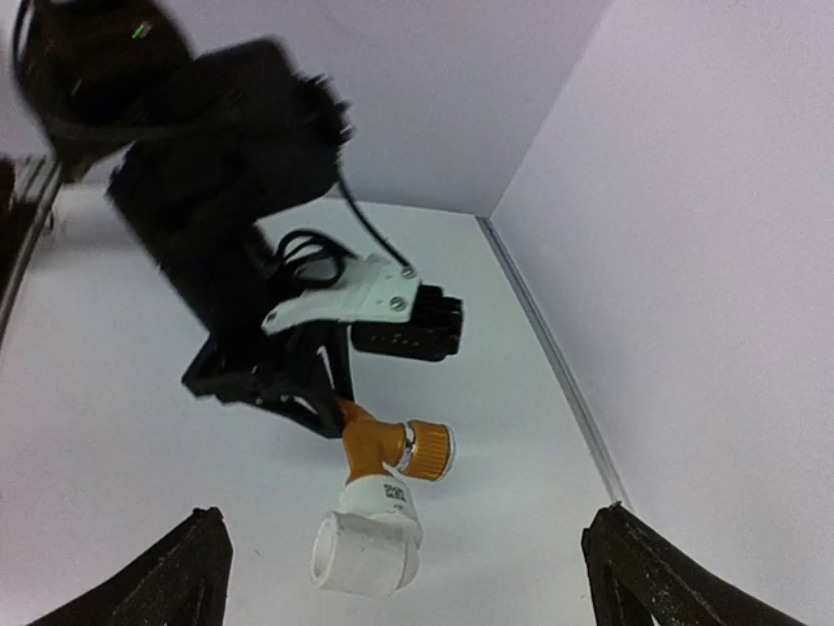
Question: How far must you still advance to be level with the white fitting at (369, 540)? Measure in centimetres.
Answer: About 4.9 centimetres.

Question: In the image seen by the wrist camera, must the arm shift upward or downward to aim at the white fitting at (369, 540)?
Answer: Down, toward the white fitting at (369, 540).

Question: How far is the white fitting at (369, 540) displaced sideways from the gripper fingers? Measure in centimetres.
Answer: Should be 1.8 centimetres left.

